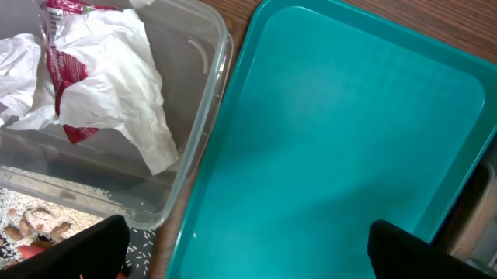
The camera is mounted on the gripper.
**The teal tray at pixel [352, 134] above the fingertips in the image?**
yes

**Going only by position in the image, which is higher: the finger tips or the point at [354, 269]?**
the finger tips

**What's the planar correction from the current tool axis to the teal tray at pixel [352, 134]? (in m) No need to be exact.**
0.12 m to the right, 0.05 m down

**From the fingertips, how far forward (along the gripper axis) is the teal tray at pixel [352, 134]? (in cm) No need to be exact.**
20 cm

